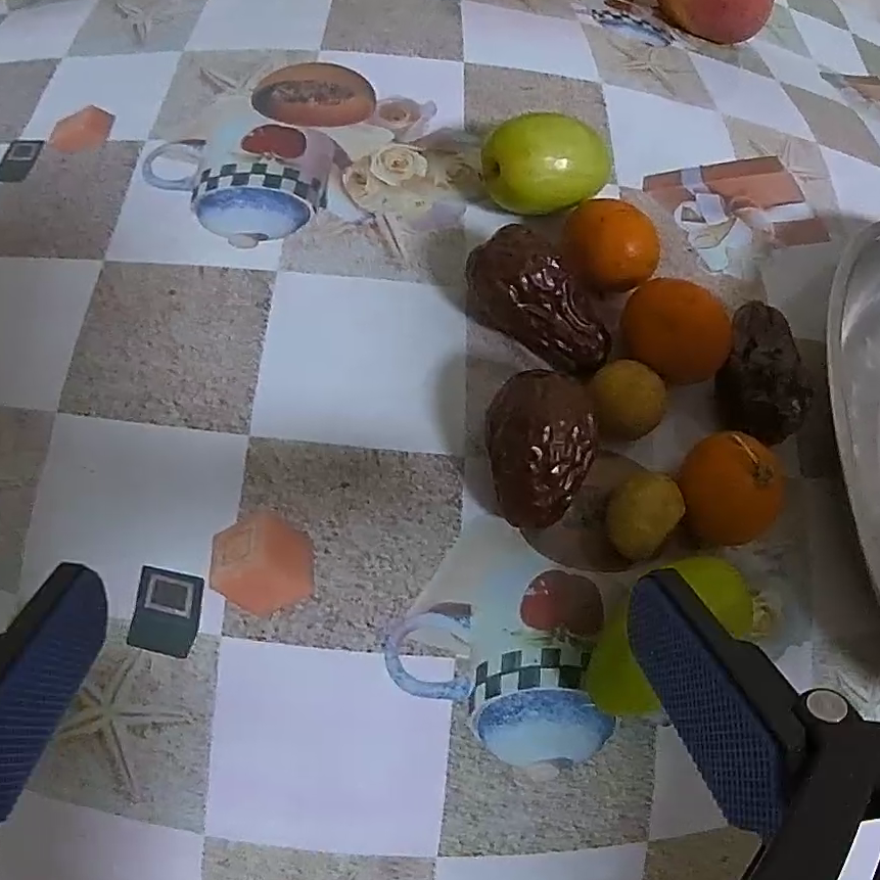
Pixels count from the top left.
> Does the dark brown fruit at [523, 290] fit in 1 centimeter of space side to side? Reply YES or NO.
NO
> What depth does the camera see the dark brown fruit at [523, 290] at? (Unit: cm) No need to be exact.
19 centimeters
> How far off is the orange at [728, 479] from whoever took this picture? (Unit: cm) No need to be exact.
16 centimeters
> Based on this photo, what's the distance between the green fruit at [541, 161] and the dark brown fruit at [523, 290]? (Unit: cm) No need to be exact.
5 centimeters
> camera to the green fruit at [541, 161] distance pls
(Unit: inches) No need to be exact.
8 inches
